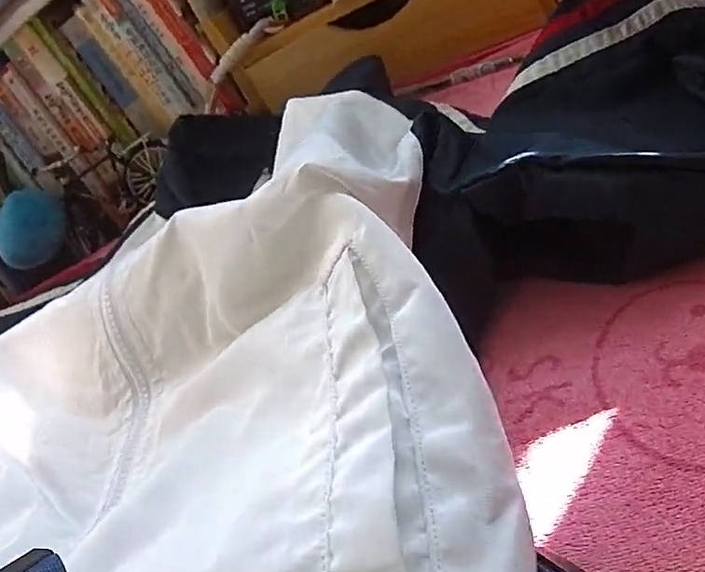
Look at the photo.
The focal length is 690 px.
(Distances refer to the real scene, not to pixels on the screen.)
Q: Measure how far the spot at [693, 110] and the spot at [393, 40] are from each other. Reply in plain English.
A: About 28 cm apart.
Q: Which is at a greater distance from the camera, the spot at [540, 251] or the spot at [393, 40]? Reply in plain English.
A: The spot at [393, 40], by depth.
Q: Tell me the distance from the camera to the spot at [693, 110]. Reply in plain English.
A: About 27 cm from the camera.
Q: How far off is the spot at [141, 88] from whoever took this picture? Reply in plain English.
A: I'd say 61 cm.
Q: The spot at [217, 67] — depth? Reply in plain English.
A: Somewhere near 55 cm.
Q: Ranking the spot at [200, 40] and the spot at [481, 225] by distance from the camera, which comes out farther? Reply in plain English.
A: The spot at [200, 40] is the farther one.
